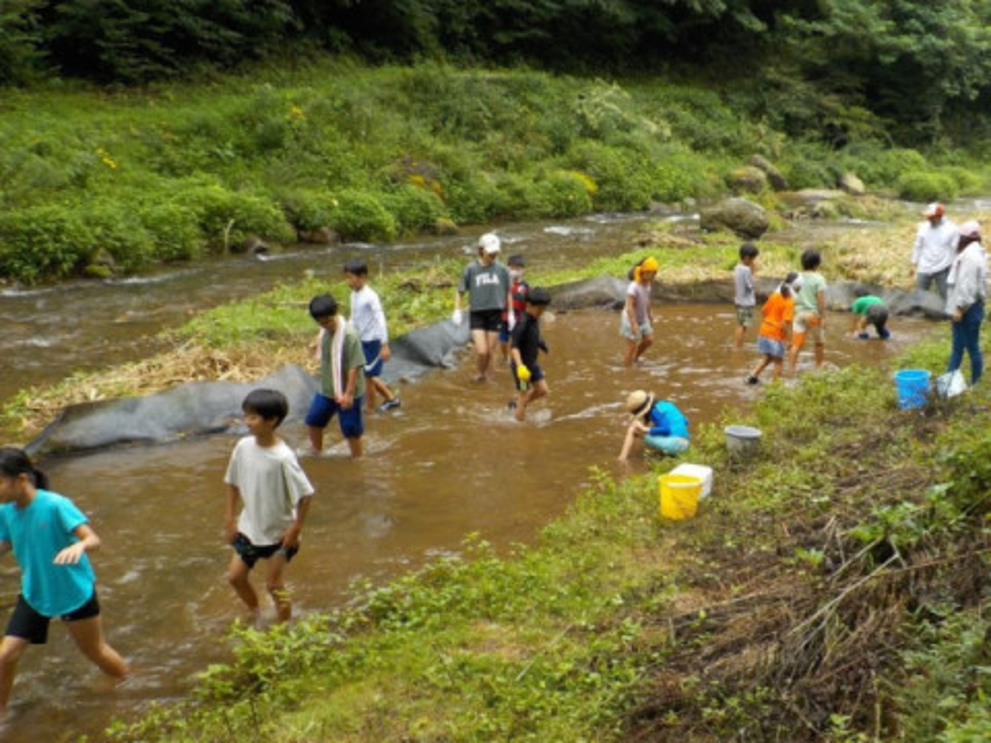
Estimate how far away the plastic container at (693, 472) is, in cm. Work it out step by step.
Opposite edges: (677, 464), (710, 493)
Physical size ~ 32.0 cm
Size in the image = sqrt((710 - 677)**2 + (493 - 464)**2) = 44 px
Focal length ~ 940 px
Distance from the camera = focal length * physical size / size in the image = 940 * 32.0 / 44 = 683.6 cm
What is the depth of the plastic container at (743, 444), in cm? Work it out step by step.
Opposite edges: (724, 434), (762, 434)
Physical size ~ 30.4 cm
Size in the image = 762 - 724 = 38 px
Distance from the camera = focal length * physical size / size in the image = 940 * 30.4 / 38 = 752.0 cm
